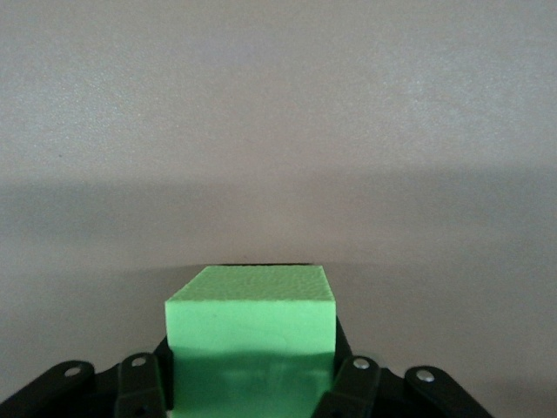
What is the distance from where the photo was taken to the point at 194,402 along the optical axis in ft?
0.387

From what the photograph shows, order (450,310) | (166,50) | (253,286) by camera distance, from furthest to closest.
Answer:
(450,310)
(166,50)
(253,286)

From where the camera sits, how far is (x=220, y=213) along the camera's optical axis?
0.175 meters

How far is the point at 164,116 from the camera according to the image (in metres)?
0.167

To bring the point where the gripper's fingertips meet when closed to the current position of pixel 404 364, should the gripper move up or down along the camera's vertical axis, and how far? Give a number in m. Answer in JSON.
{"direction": "down", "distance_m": 0.025}

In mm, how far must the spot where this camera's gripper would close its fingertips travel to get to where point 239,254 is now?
44

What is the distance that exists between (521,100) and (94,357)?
0.266m

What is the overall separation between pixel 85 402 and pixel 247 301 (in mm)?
56

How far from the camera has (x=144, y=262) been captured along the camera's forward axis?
0.593 ft

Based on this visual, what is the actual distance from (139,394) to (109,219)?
0.352 feet

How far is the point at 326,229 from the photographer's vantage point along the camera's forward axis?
0.177m

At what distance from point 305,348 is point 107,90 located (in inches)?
5.91

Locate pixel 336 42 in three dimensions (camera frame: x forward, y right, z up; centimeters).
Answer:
(16.0, 2.6, 8.1)

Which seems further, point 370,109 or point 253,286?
point 370,109

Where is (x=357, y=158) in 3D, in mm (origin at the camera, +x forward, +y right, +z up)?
(170, 38, 28)

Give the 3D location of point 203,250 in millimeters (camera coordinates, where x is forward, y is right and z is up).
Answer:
(179, -41, -20)

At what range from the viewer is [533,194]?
0.570ft

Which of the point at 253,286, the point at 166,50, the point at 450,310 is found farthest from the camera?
the point at 450,310

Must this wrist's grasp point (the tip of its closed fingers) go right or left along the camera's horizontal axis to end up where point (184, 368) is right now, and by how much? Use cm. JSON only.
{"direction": "left", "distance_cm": 2.4}

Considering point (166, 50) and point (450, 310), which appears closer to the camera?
point (166, 50)

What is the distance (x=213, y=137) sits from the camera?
16.8 cm

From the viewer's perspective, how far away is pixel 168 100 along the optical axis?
0.165 metres

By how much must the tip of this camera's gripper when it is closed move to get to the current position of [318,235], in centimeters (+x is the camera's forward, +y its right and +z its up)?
(1.3, 3.0, 5.0)

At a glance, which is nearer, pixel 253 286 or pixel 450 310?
pixel 253 286

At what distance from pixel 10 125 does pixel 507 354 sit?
0.293 meters

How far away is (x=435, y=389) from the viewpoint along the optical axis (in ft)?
0.324

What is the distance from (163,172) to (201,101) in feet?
0.134
